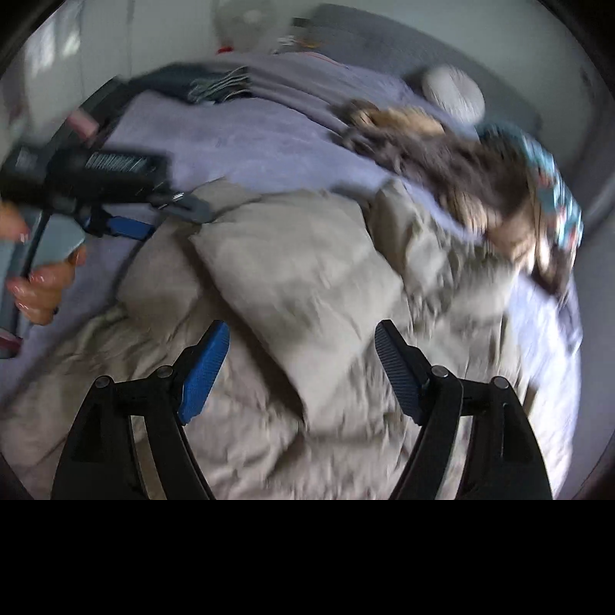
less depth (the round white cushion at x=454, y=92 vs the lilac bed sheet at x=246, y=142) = lilac bed sheet
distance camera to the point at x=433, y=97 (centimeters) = 81.8
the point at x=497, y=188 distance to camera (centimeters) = 34.0
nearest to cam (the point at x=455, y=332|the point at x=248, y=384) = point at x=248, y=384
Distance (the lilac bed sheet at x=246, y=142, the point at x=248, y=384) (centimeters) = 34.6
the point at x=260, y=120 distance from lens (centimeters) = 40.3
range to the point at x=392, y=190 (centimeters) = 25.9
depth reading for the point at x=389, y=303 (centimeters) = 21.0
